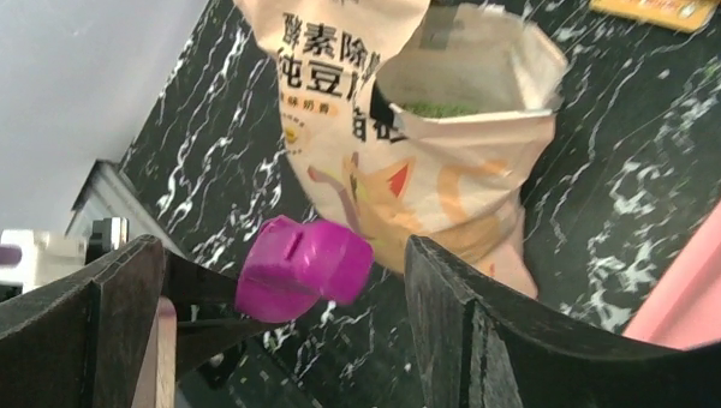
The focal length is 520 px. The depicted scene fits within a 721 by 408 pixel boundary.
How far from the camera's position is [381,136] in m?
0.338

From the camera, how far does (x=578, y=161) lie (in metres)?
0.434

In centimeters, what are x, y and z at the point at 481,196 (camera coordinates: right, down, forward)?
(7.7, -0.6, 34.8)

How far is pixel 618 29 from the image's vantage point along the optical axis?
17.02 inches

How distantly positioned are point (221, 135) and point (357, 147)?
1.138 feet

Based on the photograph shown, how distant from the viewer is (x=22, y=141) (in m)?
0.665

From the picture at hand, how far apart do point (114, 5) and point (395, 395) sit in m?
0.590

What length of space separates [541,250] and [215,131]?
1.362ft

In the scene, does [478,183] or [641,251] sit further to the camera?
[641,251]

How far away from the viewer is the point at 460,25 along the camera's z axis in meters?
0.334

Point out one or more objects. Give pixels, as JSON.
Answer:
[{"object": "open bag", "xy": [399, 107]}]

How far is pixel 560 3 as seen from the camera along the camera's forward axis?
1.501ft

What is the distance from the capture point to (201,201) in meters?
0.649

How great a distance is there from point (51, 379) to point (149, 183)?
2.218ft

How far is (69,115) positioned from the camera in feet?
2.271

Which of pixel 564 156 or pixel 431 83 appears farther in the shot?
pixel 564 156

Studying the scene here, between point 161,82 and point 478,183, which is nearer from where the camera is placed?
point 478,183

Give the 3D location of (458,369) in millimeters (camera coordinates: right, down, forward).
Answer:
(19, 32, 104)
